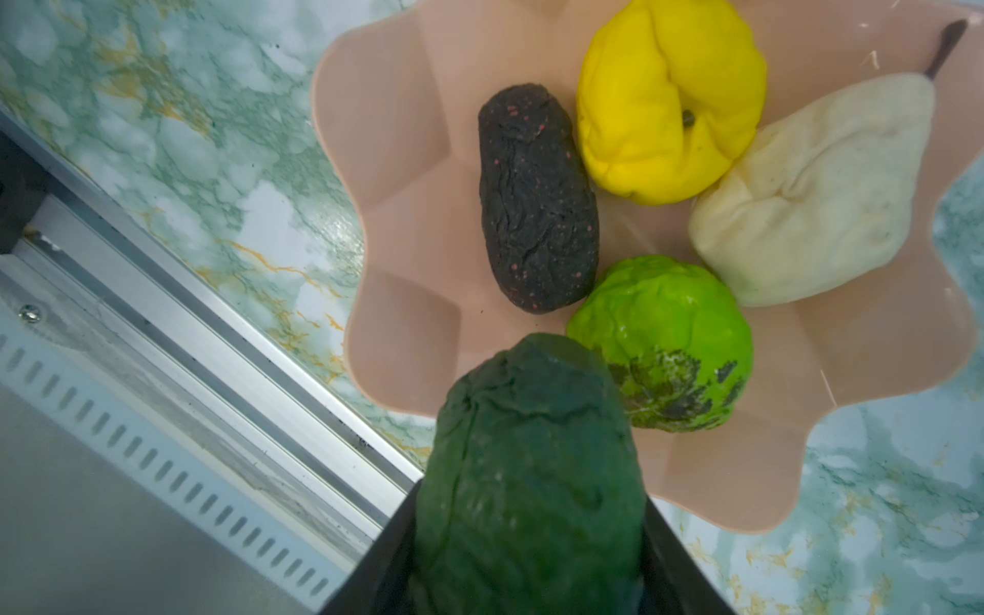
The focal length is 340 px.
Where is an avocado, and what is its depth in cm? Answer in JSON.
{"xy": [531, 498], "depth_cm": 6.4}
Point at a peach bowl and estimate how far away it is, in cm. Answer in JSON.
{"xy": [879, 338], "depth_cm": 14.7}
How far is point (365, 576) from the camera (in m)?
0.060
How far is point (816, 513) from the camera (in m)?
0.226
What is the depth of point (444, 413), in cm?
8.5
